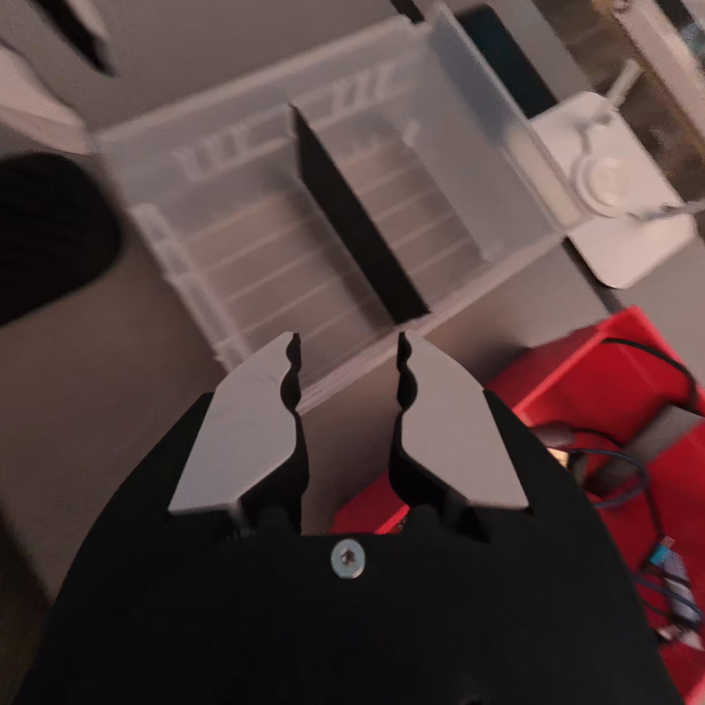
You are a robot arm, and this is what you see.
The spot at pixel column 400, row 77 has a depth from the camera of 0.27 m.
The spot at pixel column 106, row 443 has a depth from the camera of 0.25 m.
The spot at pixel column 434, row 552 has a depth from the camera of 0.05 m.
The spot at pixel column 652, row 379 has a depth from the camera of 0.24 m.
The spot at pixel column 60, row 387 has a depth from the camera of 0.25 m.
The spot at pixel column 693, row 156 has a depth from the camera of 1.39 m.
